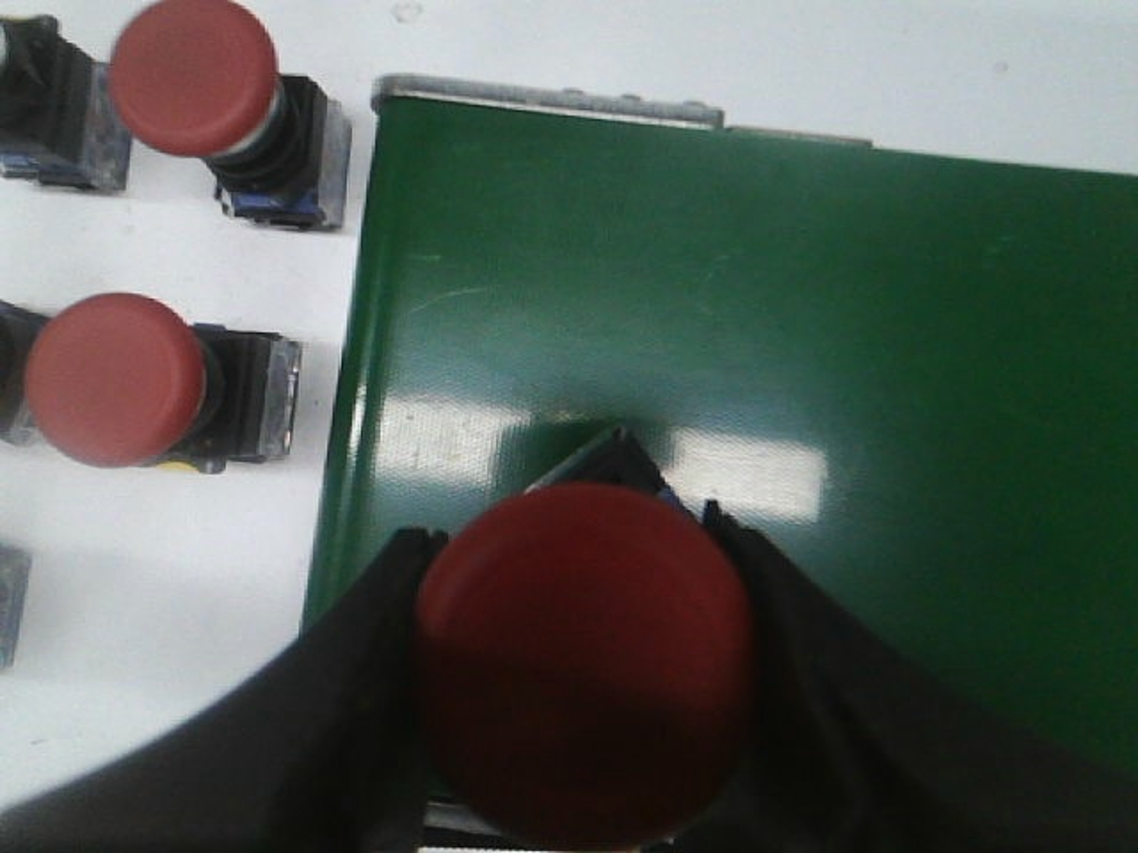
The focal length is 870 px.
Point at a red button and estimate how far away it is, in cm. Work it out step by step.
Pixel: (116, 368)
Opposite edges: (25, 380), (203, 380)
Span in pixels = 203 - 25 = 178 px
True span ≈ 3.8 cm
Distance from the camera = focal length * true span / span in pixels = 870 * 3.8 / 178 = 18.6 cm
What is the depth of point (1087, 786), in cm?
6.5
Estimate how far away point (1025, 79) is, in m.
0.261
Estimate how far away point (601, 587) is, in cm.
9.4
